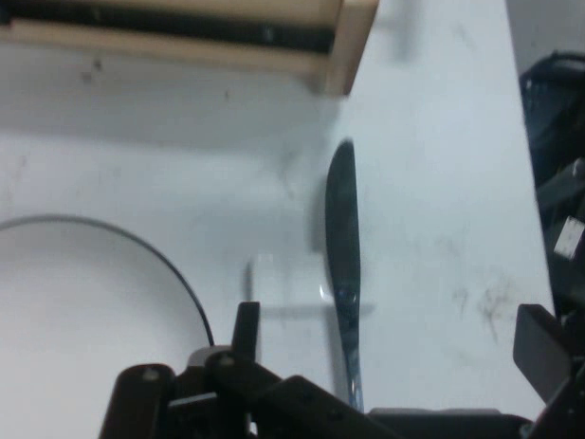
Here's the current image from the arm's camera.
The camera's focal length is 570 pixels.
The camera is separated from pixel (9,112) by 34.4 cm.
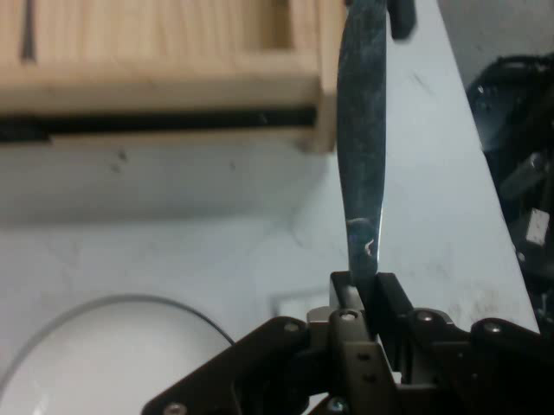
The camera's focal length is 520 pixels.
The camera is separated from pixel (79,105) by 29.6 cm.
